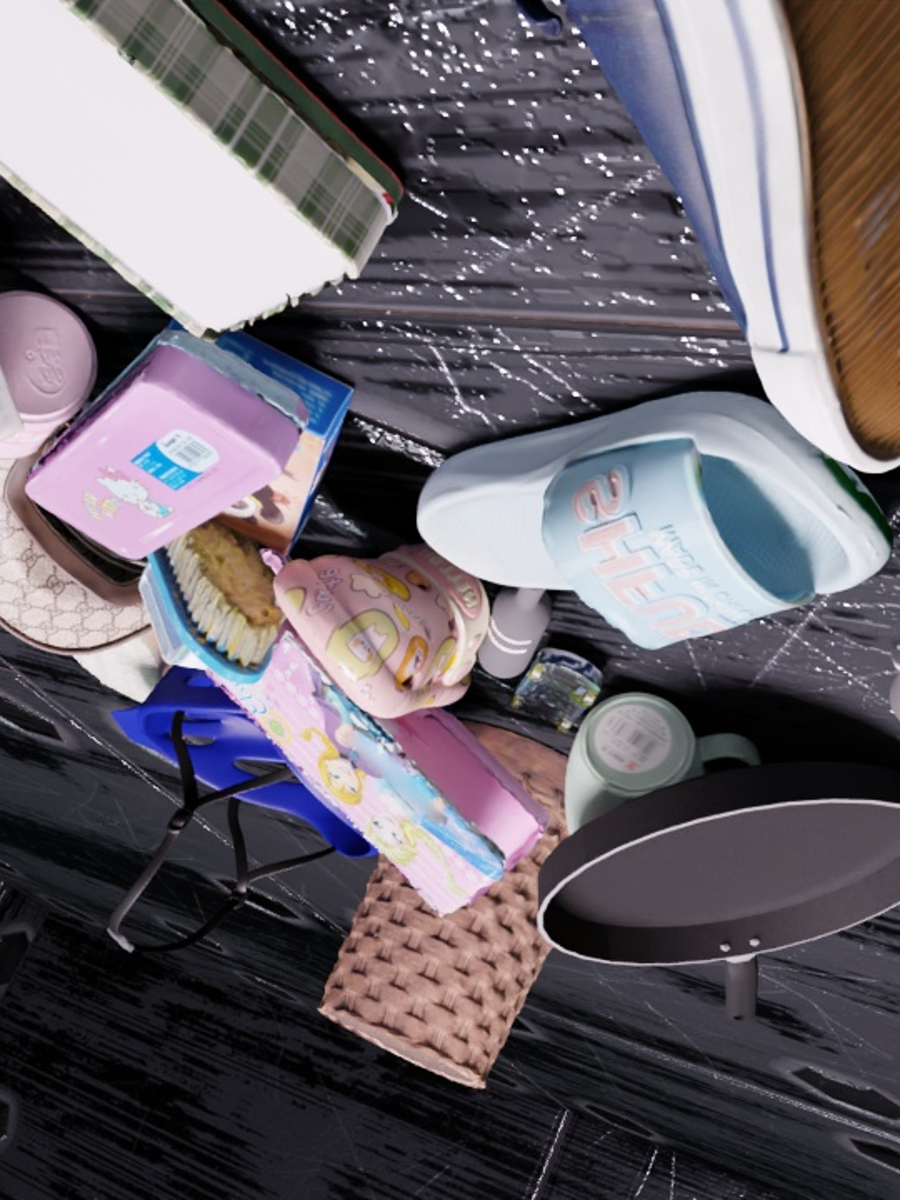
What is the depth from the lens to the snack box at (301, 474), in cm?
74.6
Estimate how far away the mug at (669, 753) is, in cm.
86.5
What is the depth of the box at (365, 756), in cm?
86.3
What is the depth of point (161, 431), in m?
0.69
